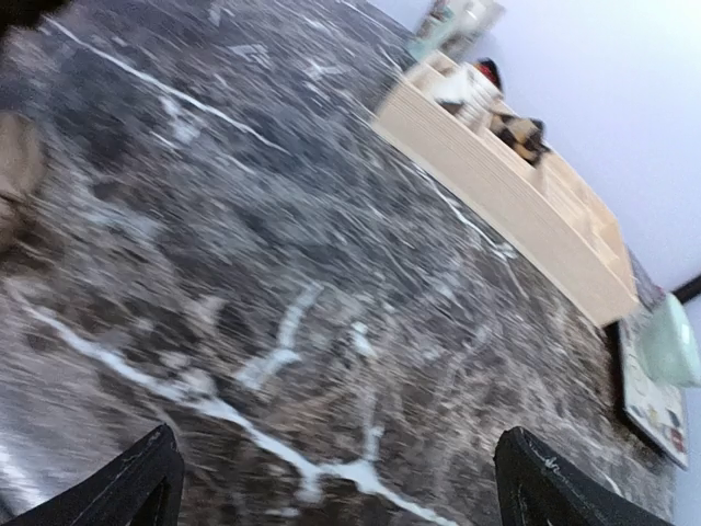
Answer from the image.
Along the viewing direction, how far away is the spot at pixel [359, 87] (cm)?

Looking through the camera, the spot at pixel [359, 87] is about 34.0 centimetres away.

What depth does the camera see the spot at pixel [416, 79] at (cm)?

In this image, the depth of the spot at pixel [416, 79] is roughly 29.6 centimetres.

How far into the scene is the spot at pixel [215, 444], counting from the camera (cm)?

In this image, the depth of the spot at pixel [215, 444] is roughly 13.3 centimetres.

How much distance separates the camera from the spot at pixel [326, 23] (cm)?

From where the picture was taken, the spot at pixel [326, 23] is about 40.4 centimetres away.

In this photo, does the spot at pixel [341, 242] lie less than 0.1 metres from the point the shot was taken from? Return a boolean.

False

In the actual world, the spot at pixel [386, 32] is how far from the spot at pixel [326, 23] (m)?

distance from the spot at pixel [386, 32] to the spot at pixel [326, 23] is roughly 0.127 metres

